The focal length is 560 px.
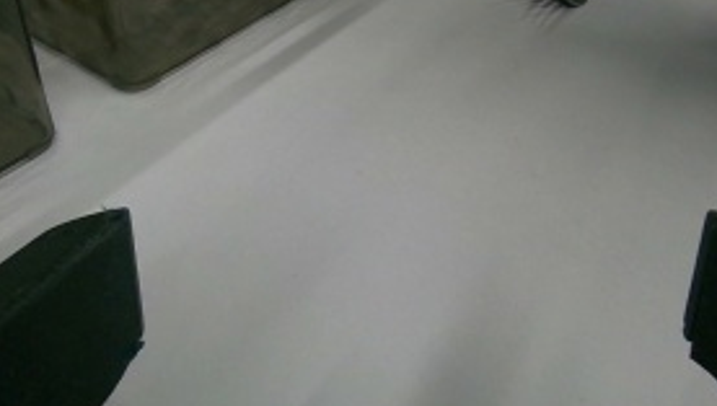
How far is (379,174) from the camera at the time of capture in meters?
0.210

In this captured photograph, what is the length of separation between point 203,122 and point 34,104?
57 millimetres

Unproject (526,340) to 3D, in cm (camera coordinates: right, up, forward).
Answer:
(5.1, -4.2, 17.2)

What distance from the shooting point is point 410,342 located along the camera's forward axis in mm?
166

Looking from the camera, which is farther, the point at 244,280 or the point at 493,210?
the point at 493,210

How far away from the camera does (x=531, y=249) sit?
197 mm

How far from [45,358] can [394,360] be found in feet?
0.365

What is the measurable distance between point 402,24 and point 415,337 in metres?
0.178

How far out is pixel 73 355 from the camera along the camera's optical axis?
6.9 cm

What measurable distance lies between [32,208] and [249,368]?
8.8cm

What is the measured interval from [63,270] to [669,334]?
181 mm

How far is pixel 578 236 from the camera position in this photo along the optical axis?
20.5cm

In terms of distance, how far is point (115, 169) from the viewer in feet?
0.630

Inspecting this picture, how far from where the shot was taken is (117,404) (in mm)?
141

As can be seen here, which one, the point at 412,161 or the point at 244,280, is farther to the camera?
the point at 412,161

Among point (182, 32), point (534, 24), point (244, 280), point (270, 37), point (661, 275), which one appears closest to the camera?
point (244, 280)

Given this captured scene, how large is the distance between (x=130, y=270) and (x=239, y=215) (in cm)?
10.6

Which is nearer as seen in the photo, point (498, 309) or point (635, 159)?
point (498, 309)

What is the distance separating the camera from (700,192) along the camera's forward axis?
0.233 m

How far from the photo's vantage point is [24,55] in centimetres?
16.9

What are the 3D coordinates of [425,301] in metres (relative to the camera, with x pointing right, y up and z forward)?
(0.021, -0.031, 0.176)

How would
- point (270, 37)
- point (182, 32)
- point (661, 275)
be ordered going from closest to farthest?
point (661, 275)
point (182, 32)
point (270, 37)

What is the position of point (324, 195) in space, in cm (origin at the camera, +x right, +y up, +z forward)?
(-1.2, 0.3, 19.9)
